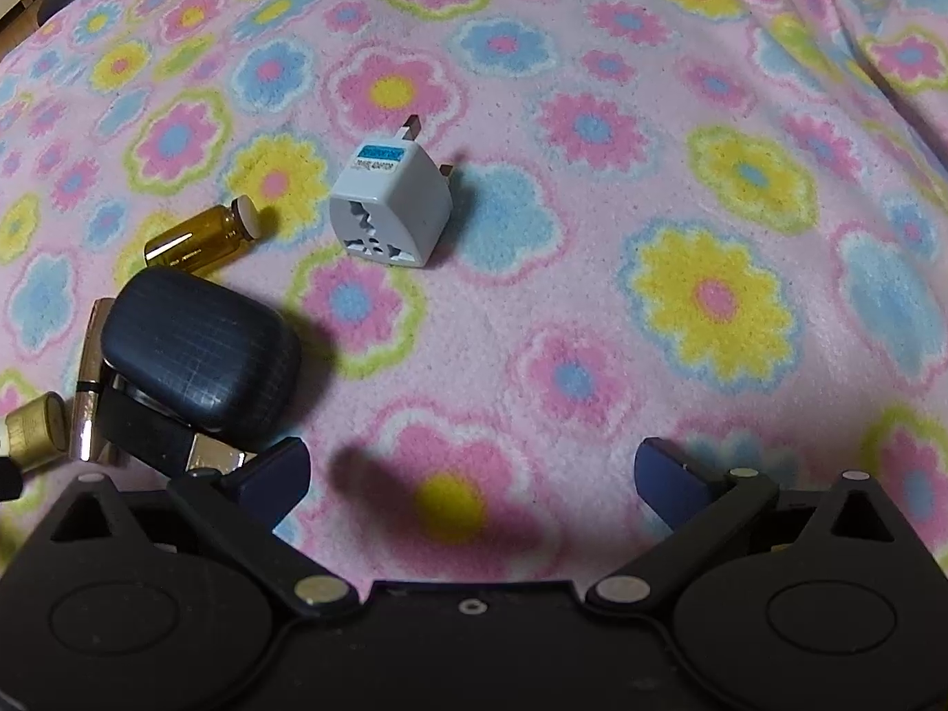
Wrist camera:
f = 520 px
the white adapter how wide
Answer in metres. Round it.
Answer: 0.04 metres.
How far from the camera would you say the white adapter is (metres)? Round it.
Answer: 0.16 metres.
